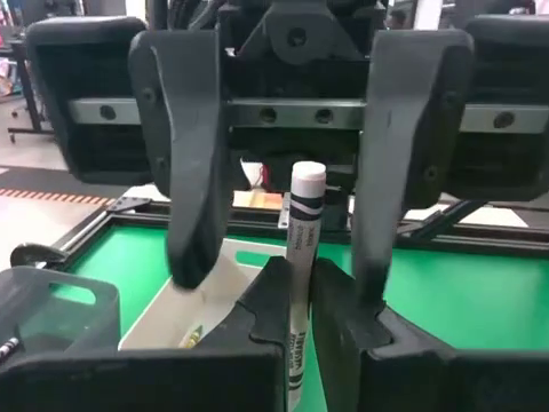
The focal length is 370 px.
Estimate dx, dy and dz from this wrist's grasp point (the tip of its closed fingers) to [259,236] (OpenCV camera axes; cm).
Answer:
(-3.3, 2.9, 48.6)

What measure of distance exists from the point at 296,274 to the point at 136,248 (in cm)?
50.8

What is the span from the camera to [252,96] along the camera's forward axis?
13.7cm

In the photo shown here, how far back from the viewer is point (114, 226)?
2.001 feet

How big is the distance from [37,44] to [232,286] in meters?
0.36

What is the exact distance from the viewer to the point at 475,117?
0.423ft

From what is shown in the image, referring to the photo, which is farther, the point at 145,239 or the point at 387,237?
the point at 145,239

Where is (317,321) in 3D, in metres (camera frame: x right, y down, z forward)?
(0.010, 0.027, 0.086)

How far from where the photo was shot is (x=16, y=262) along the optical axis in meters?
0.48

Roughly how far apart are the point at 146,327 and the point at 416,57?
0.987ft

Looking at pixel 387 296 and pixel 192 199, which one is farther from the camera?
pixel 387 296

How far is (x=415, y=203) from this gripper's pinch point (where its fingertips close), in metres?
0.05

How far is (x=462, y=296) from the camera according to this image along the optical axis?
475 mm

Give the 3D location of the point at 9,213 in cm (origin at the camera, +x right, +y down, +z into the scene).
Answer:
(-173.5, 4.8, 236.9)

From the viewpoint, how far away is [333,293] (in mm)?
80

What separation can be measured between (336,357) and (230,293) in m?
0.39

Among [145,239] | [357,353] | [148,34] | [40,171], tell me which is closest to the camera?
[357,353]

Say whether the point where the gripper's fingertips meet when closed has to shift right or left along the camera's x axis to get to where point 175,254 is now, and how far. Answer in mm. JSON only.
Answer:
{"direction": "left", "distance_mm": 27}

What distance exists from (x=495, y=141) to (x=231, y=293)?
1.175ft

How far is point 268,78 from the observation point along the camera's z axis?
0.13m

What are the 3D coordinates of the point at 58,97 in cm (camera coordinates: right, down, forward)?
(-8.0, -4.0, 13.4)

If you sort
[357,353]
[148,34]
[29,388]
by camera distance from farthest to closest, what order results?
[148,34], [357,353], [29,388]

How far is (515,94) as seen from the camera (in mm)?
131

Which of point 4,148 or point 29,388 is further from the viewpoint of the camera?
point 4,148

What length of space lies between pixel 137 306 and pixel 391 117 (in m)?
0.42

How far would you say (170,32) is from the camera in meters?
0.11

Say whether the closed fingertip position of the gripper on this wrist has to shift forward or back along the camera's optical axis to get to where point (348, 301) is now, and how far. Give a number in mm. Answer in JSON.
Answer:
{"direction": "back", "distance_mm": 33}
